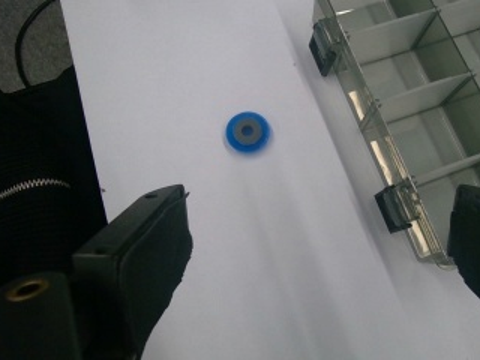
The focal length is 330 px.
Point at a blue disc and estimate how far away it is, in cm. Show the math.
Location: (248, 128)
Edge pixels: (225, 132), (269, 132)
Size in the image = 269 - 225 = 44 px
Actual size: about 2.9 cm
Distance = focal length * actual size / size in the image = 330 * 2.9 / 44 = 21.8 cm
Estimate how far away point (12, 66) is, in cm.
93.0
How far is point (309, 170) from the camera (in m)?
0.220
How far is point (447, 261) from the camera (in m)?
0.169
